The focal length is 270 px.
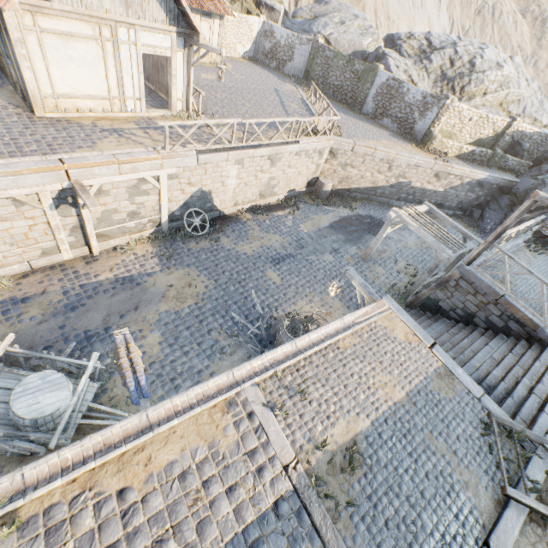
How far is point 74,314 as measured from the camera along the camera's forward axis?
848 centimetres

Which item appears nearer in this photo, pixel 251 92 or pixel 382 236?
pixel 382 236

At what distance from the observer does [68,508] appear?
136 inches

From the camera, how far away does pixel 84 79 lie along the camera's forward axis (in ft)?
31.8

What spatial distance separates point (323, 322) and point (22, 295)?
10.1 metres

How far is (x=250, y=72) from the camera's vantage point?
22422 mm

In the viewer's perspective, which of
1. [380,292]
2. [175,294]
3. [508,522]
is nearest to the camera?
[508,522]

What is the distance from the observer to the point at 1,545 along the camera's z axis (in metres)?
3.12

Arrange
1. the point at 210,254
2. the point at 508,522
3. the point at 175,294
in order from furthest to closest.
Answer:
the point at 210,254, the point at 175,294, the point at 508,522

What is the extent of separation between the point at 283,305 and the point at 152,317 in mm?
4765

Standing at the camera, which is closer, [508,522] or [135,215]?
[508,522]

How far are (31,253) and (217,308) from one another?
20.5ft

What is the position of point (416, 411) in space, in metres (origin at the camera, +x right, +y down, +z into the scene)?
(2.92, 2.82, 5.61)

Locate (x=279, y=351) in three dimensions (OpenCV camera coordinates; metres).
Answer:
(0.11, 1.60, 5.64)

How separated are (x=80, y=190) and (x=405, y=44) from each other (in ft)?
103

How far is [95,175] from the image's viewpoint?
8531mm

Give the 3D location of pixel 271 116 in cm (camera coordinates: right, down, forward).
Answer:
(-18, -928, 1609)

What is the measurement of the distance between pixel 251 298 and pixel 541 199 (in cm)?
965

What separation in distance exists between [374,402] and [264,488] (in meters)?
2.66

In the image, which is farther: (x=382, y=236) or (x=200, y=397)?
(x=382, y=236)

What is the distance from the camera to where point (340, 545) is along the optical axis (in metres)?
3.87

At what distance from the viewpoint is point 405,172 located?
59.6 feet

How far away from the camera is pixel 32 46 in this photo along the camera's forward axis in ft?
27.5
